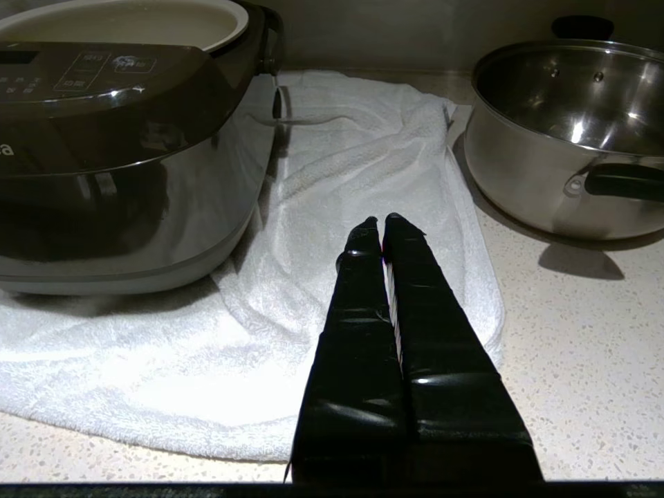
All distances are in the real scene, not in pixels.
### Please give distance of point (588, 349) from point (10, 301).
47.7 cm.

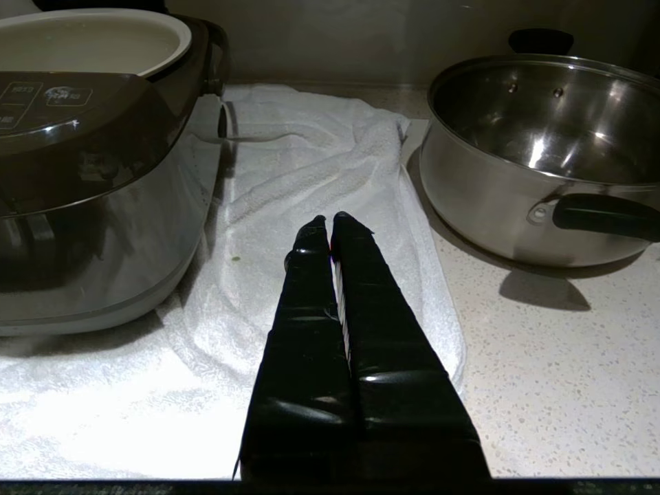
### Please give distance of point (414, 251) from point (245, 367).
19.0 cm.

